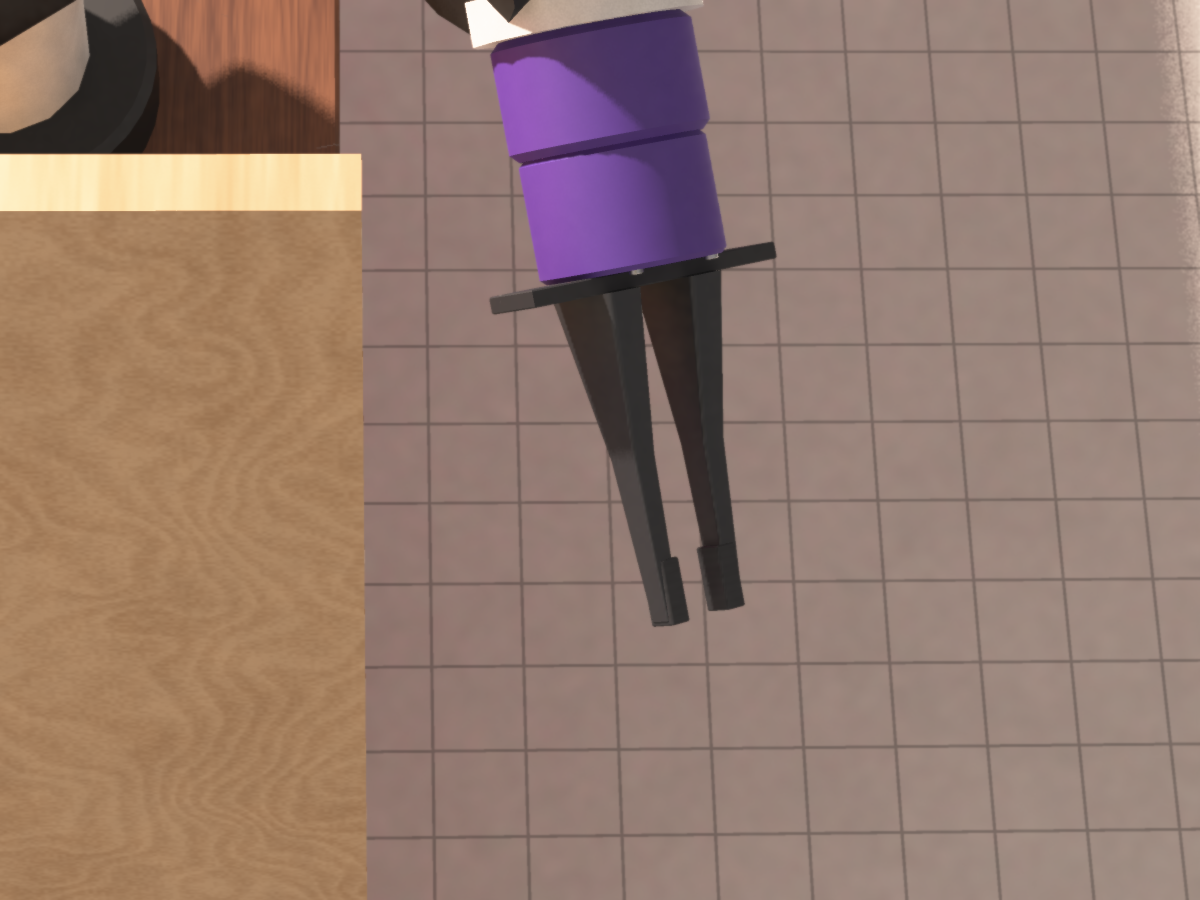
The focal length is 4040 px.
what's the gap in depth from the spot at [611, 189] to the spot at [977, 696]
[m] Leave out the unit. 1.10
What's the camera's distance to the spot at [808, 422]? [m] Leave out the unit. 2.52
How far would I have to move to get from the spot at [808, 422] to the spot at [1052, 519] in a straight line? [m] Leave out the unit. 0.16
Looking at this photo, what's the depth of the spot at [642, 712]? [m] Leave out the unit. 2.42
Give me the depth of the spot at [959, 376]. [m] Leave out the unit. 2.54
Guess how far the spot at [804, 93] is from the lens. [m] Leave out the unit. 2.64
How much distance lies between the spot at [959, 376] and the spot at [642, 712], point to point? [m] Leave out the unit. 0.31
